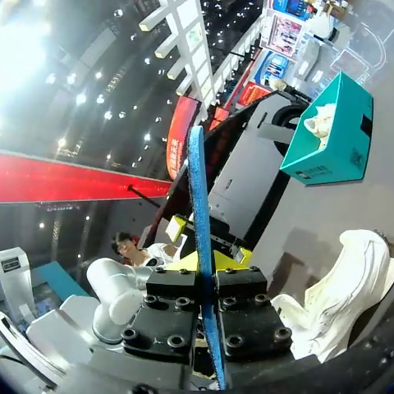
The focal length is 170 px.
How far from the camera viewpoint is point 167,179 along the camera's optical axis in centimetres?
764.5

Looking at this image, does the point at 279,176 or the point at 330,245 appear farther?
the point at 279,176

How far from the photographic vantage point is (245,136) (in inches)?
100.34

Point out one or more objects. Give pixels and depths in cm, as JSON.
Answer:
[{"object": "insole", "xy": [200, 206], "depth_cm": 9.2}]

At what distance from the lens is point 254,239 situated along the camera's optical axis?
8.594 ft

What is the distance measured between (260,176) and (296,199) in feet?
6.463

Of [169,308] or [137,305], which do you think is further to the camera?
[137,305]

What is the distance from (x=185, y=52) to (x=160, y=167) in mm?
5073

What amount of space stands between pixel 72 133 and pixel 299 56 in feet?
26.391

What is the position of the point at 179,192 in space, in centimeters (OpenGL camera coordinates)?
(-29.2, 7.5, -287.0)

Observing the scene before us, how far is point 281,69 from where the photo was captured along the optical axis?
504.9cm

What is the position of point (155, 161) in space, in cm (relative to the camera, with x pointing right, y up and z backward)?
(-177.3, 150.6, -716.1)

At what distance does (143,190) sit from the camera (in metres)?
7.023

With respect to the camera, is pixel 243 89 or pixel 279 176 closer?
pixel 279 176

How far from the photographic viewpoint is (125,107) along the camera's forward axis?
5.062m

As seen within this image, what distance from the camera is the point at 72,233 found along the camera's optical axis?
17.551 ft

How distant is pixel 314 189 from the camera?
54.8 cm

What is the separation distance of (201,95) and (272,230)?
7.308 meters
